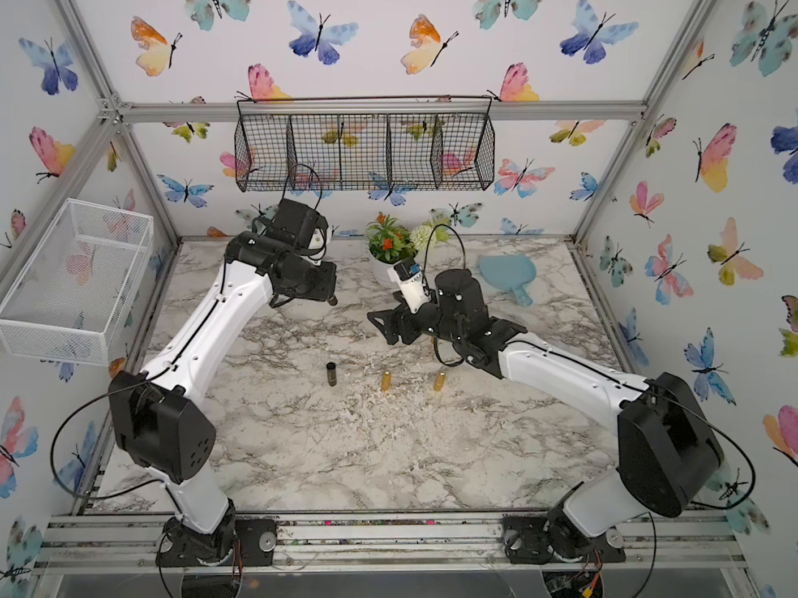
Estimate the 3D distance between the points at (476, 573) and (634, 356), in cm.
65.0
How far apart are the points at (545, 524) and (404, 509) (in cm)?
24.9
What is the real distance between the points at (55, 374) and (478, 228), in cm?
108.0
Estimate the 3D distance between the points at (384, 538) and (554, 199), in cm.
92.9
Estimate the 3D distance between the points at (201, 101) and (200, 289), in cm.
46.3
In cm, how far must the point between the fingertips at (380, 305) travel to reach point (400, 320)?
10.9
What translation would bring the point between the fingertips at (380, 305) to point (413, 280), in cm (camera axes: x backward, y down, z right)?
11.0, -5.0, 5.1
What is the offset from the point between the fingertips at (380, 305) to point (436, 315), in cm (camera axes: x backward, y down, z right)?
11.6, 0.9, 8.9
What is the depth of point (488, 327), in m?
0.668
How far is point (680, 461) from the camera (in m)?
0.457
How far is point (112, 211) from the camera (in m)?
0.773
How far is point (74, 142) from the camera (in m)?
0.861
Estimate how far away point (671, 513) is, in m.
0.449
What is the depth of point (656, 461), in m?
0.438
